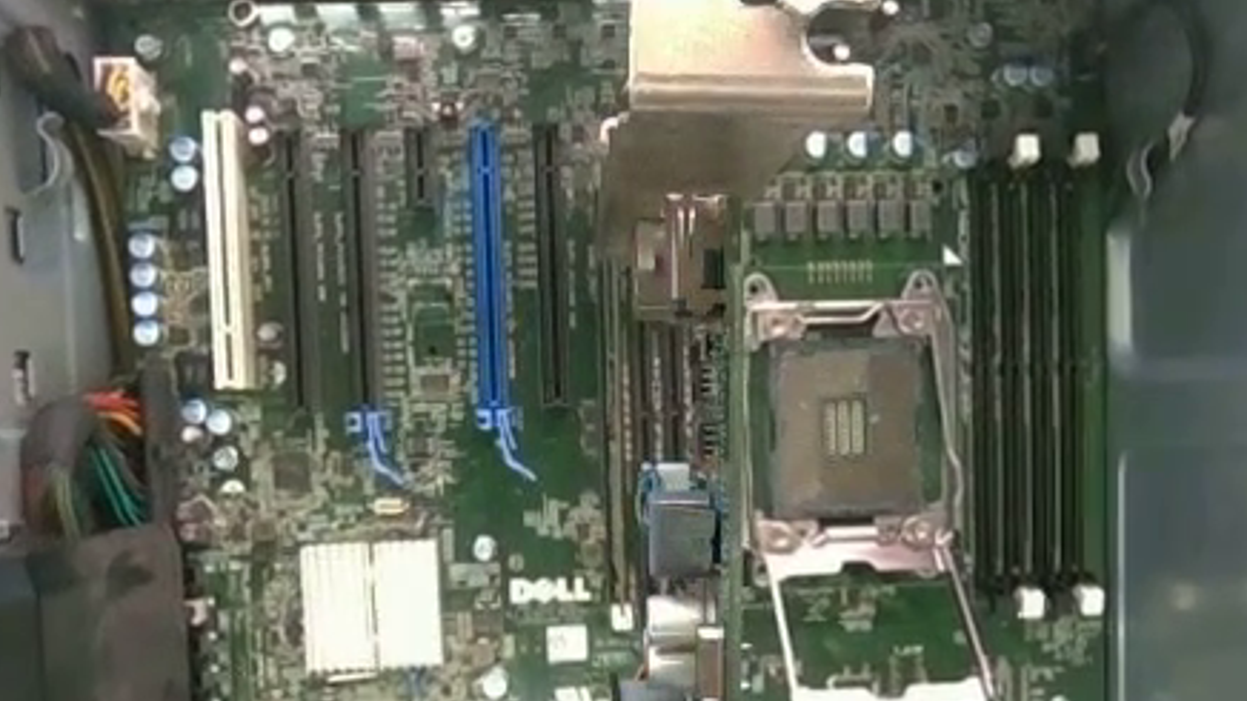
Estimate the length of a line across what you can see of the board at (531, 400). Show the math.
Real size: about 30.3 cm
Endpoints: (184, 421), (1103, 366)
Apparent size = sqrt((1103 - 184)^2 + (421 - 366)^2) = 921 px
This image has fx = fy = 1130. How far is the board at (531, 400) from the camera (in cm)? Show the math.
Distance from the camera = focal length * real size / apparent size = 1130 * 30.3 / 921 = 37.2 cm
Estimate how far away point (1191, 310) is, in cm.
33.5
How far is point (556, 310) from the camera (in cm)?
36.5
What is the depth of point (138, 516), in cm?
34.0
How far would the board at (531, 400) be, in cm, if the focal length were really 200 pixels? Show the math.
Distance from the camera = focal length * real size / apparent size = 200 * 30.3 / 921 = 6.6 cm
